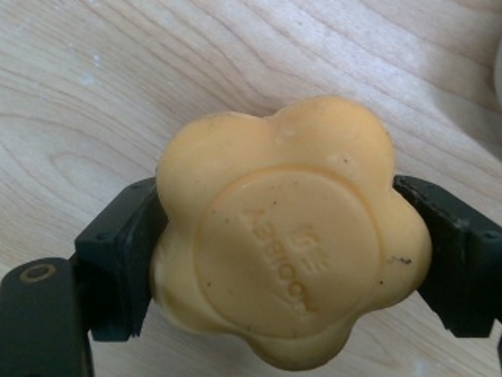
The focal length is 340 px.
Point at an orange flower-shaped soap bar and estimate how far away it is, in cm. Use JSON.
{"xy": [294, 250], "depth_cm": 6.5}
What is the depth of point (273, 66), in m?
0.105
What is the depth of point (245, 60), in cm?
10.5
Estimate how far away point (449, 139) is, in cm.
11.3
